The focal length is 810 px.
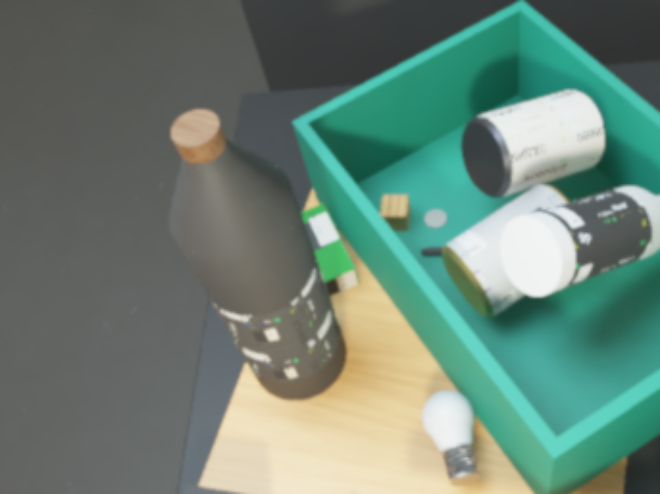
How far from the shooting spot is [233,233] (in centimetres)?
52.2

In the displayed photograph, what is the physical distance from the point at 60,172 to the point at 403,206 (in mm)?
1247

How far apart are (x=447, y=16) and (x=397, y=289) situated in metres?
0.453

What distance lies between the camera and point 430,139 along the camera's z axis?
0.850 metres

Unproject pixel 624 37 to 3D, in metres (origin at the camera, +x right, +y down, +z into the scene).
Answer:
(0.378, -0.269, 1.018)

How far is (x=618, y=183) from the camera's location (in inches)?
30.57

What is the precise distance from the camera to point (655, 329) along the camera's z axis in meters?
0.694

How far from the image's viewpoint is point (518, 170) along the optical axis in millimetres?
676

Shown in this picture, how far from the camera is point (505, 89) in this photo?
2.801 feet

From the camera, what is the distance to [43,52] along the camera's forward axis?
207.5 centimetres

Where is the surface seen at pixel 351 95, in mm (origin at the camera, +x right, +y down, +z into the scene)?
(20, -142, 752)

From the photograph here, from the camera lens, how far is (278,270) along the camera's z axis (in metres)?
0.559

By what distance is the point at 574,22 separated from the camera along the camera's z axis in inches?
39.47

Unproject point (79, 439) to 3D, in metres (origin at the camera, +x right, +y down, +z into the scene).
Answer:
(-0.439, 0.338, 1.449)
